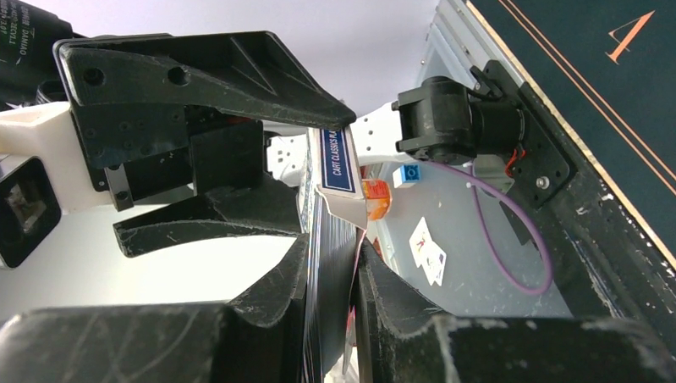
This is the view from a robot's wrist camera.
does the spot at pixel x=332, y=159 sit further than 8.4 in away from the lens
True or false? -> False.
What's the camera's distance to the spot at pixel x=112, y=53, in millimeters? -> 151 mm.
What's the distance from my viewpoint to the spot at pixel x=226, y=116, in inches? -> 8.8 in.
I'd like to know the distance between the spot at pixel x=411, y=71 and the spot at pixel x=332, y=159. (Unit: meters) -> 0.625 m.
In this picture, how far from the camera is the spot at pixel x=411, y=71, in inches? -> 28.0 in.
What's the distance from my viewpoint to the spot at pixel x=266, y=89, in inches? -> 7.0 in.
